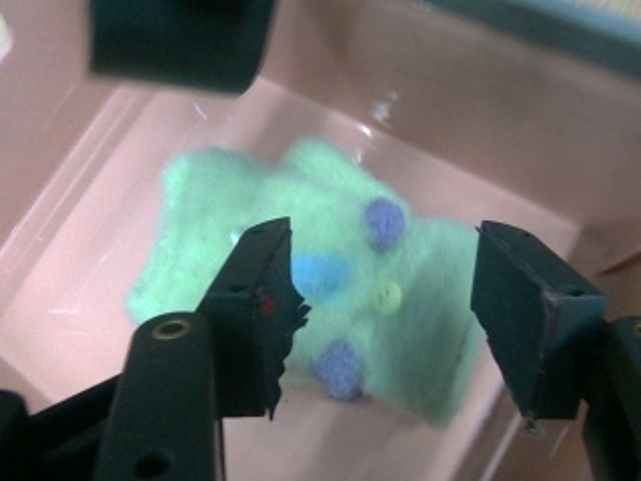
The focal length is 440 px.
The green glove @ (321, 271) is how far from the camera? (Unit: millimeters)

132

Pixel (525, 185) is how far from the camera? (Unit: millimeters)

157

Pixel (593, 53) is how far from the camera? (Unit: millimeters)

94

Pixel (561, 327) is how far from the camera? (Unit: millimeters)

69

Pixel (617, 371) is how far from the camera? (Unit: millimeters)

61

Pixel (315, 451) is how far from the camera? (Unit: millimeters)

162

